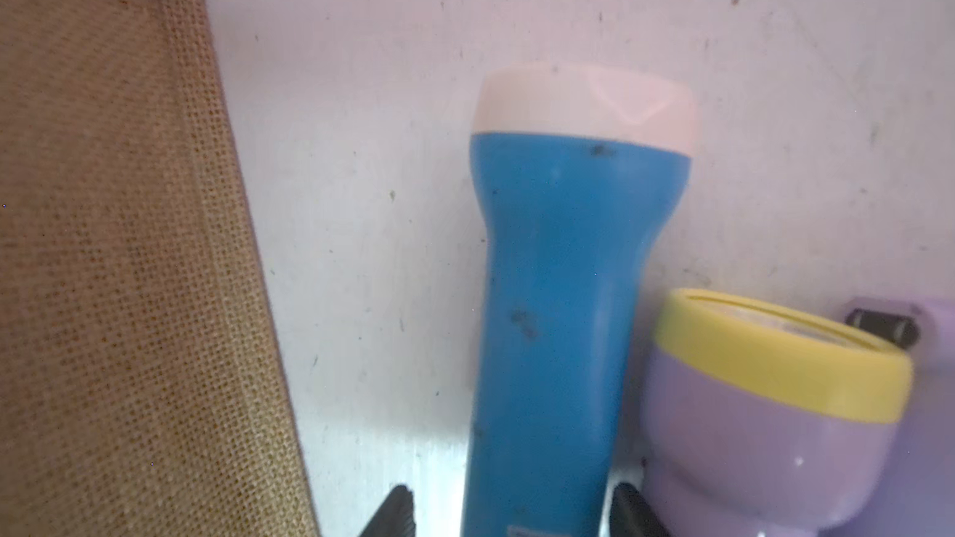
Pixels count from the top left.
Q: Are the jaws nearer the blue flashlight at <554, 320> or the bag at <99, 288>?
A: the blue flashlight
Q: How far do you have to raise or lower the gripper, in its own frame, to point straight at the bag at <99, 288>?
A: 0.034 m up
